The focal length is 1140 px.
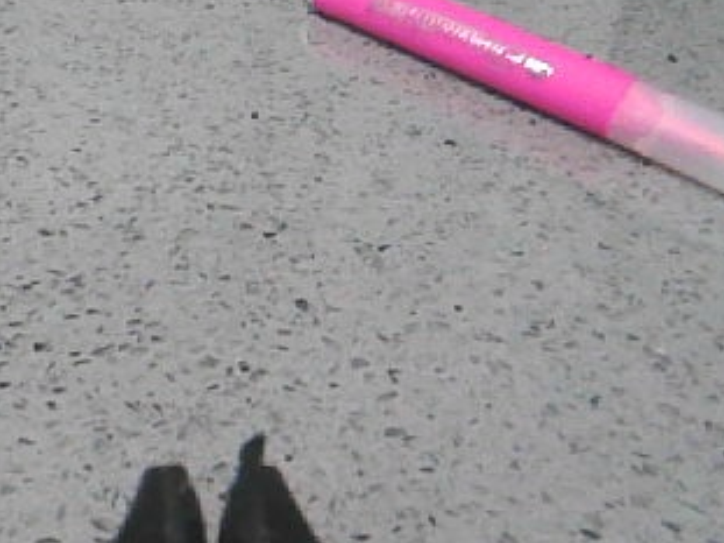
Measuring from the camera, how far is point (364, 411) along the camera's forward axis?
0.642 feet

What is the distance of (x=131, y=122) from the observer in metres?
0.262

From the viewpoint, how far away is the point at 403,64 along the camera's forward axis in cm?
30.3

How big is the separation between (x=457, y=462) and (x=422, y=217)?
0.070 m

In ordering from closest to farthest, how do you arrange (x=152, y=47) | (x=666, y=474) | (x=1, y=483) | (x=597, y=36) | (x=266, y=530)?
(x=266, y=530)
(x=1, y=483)
(x=666, y=474)
(x=152, y=47)
(x=597, y=36)

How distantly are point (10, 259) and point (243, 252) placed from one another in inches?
1.80

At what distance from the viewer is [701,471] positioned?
0.641 ft

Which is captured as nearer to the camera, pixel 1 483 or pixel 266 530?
pixel 266 530

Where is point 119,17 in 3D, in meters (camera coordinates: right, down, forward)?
(-0.066, -0.069, 0.306)

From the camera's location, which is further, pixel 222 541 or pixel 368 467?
pixel 368 467

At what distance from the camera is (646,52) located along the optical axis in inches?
12.71

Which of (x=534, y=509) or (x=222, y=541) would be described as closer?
(x=222, y=541)

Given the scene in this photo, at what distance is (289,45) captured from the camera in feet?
0.997

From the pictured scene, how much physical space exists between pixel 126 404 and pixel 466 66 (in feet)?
0.471

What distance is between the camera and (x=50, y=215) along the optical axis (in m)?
0.228

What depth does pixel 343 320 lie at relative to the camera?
0.702 ft

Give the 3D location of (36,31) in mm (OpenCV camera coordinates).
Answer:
(-86, -64, 294)

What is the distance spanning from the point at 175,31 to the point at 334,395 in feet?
0.470

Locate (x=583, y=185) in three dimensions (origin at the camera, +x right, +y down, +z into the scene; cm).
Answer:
(4.9, -1.9, 26.4)

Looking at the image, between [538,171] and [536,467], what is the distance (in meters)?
0.094

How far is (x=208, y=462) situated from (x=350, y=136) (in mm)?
110

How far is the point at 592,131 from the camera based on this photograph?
0.915ft

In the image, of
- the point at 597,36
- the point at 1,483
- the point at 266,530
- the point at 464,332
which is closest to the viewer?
the point at 266,530
